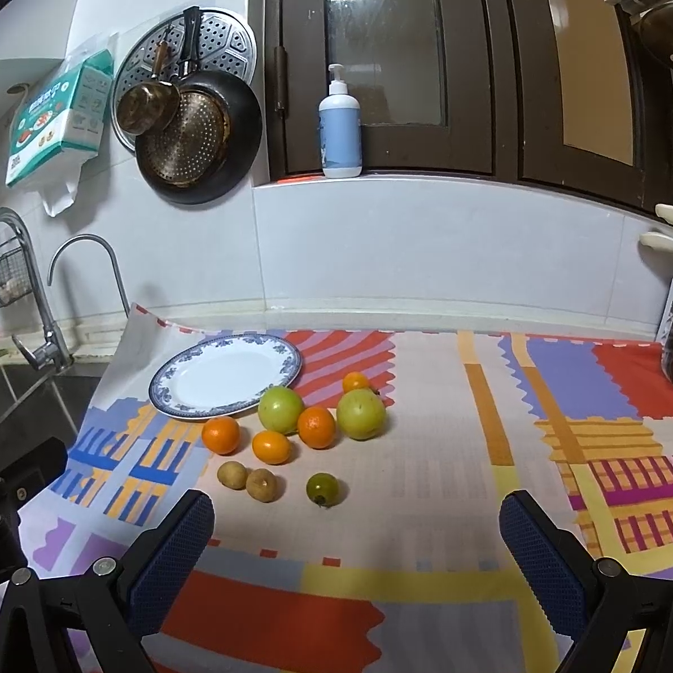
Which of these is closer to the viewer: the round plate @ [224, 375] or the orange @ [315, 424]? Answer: the orange
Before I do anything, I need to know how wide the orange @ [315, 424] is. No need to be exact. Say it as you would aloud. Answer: thirty-seven millimetres
